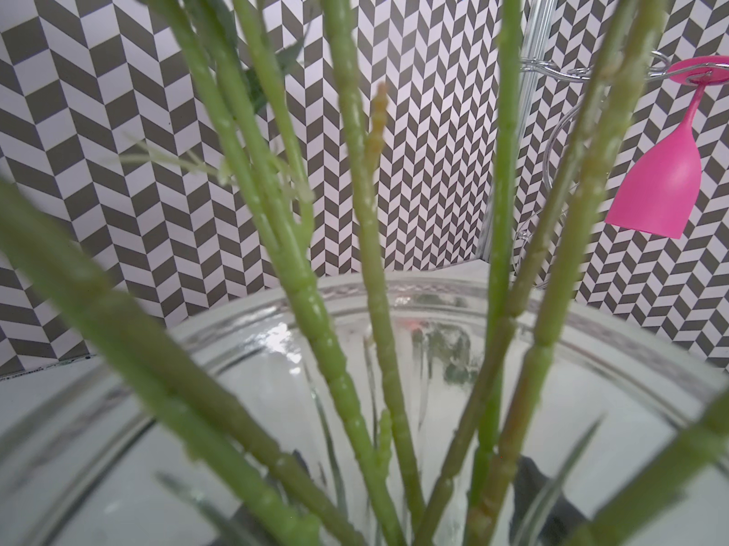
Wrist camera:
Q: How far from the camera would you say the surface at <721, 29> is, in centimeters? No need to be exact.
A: 45 centimeters from the camera.
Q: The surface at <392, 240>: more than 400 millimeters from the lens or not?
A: Yes.
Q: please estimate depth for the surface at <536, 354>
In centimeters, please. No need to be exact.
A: I'd estimate 6 centimeters.
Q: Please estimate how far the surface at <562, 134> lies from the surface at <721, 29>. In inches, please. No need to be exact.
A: 9 inches
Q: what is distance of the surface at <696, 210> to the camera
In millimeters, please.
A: I'd say 483 millimeters.
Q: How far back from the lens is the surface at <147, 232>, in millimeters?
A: It's about 375 millimeters away.
